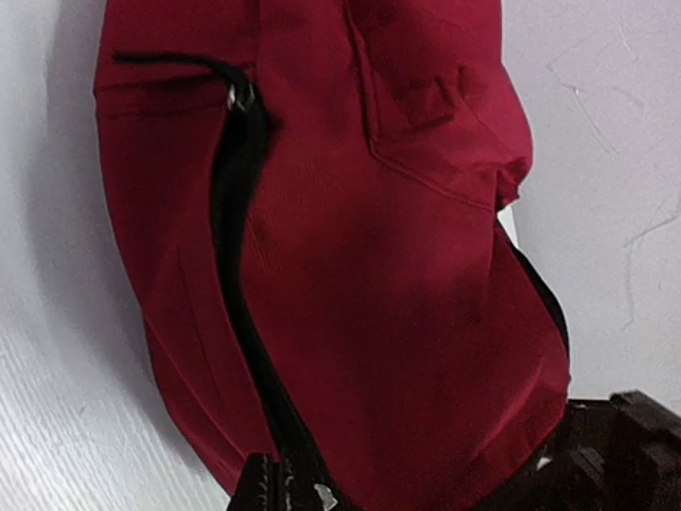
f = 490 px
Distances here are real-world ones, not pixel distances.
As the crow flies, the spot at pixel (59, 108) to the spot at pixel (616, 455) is 27.7 cm.
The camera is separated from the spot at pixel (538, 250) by 64.0 cm.
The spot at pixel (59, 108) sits 18.6 cm from the camera.
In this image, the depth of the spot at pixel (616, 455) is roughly 16.5 cm.
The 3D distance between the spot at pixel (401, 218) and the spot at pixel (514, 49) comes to 48.8 cm.
